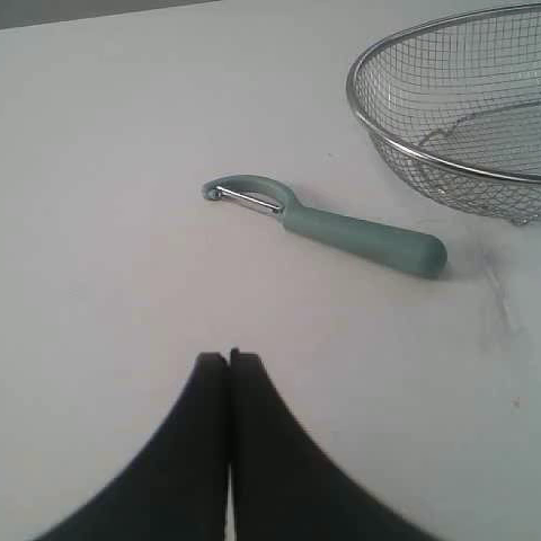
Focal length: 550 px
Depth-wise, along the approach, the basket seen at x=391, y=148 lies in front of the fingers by 25 cm.
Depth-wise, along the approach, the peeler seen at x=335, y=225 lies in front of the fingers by 21 cm.
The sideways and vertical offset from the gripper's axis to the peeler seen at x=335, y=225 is 7 cm to the right and 3 cm down.
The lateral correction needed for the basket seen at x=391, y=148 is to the right.
